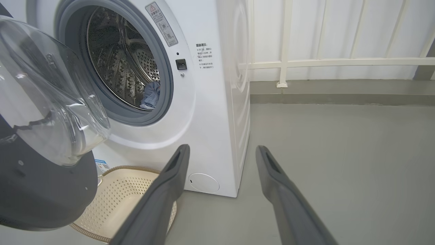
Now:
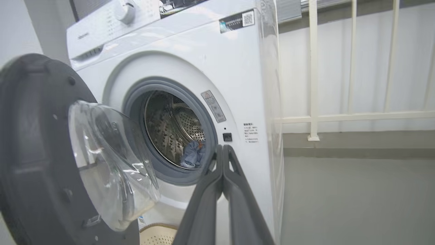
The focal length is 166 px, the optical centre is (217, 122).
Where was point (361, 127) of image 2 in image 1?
[327, 74]
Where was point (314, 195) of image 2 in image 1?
[276, 135]
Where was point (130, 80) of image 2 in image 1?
out of view
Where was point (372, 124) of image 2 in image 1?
[338, 71]
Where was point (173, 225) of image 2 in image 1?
[137, 166]
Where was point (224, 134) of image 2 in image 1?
[177, 61]
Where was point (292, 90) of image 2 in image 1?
[265, 32]
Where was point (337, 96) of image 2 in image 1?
[309, 40]
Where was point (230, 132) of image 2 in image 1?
[184, 58]
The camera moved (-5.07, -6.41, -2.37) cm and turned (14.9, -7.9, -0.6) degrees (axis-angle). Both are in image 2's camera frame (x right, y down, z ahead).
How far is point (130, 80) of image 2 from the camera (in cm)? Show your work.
Match in image 1: out of view, so can't triangulate
Estimated depth: about 45.6 cm
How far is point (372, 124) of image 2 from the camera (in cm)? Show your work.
Match in image 1: (338, 71)
Lens distortion: too large to triangulate
Estimated depth: about 101.1 cm
